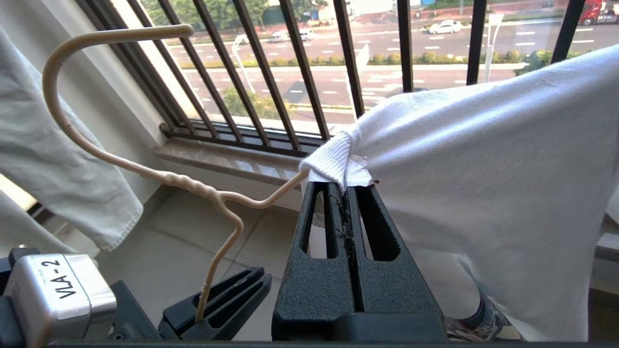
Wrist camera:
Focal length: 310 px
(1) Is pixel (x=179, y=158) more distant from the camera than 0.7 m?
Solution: Yes
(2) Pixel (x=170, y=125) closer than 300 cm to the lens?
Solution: Yes
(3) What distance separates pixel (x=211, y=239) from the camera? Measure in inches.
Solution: 50.8 in
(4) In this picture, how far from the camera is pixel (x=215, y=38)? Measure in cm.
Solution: 87.0 cm
